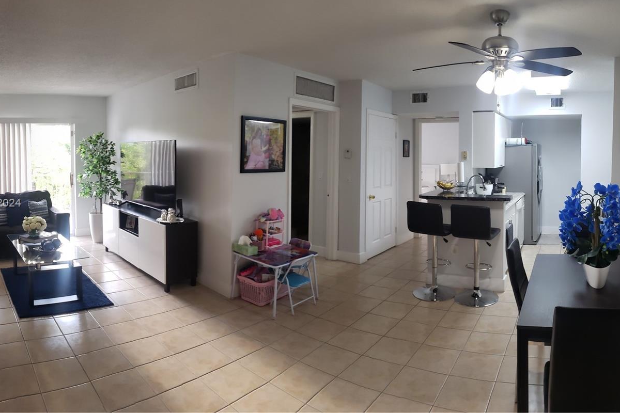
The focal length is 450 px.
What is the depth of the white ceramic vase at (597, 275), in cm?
237.1
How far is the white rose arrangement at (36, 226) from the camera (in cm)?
486.3
